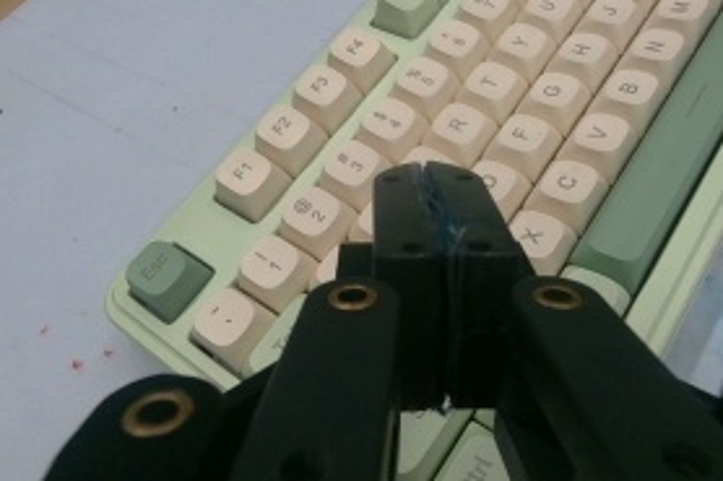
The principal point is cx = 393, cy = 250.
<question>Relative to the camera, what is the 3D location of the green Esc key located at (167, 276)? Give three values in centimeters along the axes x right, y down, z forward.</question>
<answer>-6.2, 0.7, 15.6</answer>
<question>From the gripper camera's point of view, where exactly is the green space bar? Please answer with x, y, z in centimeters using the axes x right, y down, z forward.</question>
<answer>5.6, 0.0, 14.0</answer>
